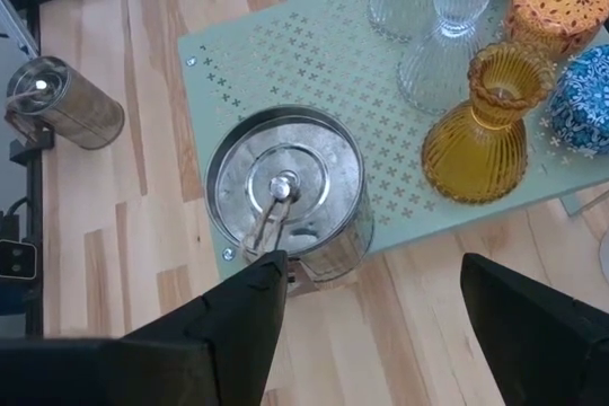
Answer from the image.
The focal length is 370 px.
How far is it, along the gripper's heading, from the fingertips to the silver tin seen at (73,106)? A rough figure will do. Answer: Around 13 inches forward.
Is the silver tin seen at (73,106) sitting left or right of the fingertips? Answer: Easy: left.
